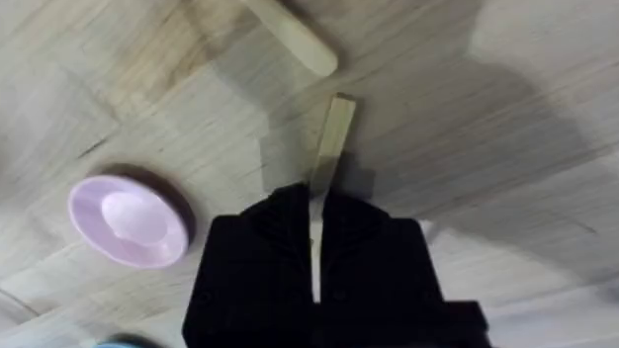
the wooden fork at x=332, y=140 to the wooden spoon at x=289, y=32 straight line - 6.0 cm
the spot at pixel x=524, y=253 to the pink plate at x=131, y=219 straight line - 24.6 cm
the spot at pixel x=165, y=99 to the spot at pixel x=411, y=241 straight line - 14.2 cm
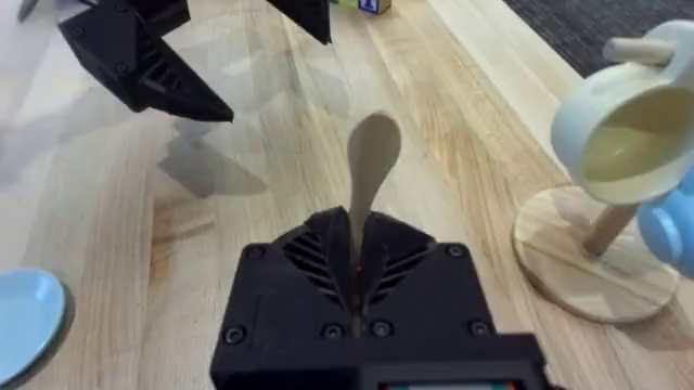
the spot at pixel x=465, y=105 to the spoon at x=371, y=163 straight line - 21.4 cm
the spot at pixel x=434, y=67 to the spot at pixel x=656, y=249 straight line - 27.9 cm
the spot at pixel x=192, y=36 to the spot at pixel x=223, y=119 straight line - 27.4 cm
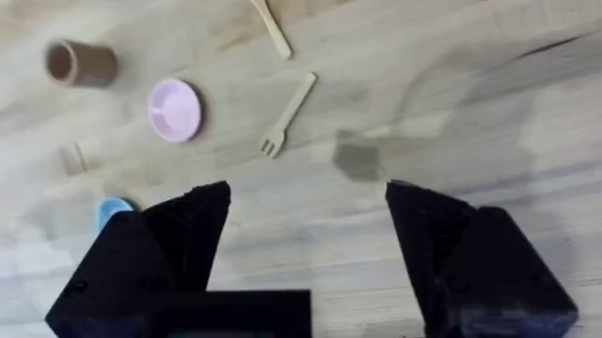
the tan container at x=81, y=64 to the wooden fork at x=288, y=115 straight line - 26.8 cm
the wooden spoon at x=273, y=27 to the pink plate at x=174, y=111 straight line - 17.0 cm
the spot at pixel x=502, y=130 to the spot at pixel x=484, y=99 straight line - 3.4 cm
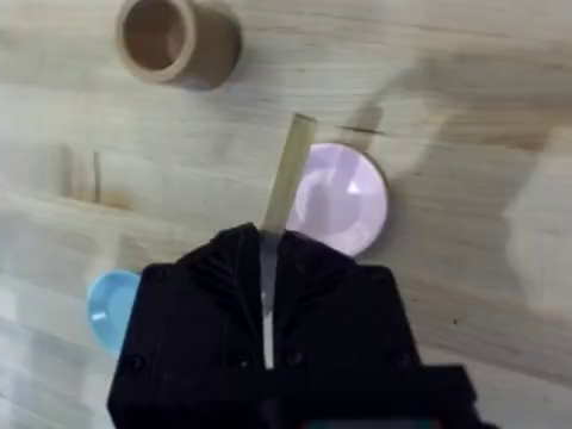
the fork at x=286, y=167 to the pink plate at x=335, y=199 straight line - 11.7 cm
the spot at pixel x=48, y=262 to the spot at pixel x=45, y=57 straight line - 18.0 cm
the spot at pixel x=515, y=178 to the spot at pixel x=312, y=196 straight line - 12.3 cm
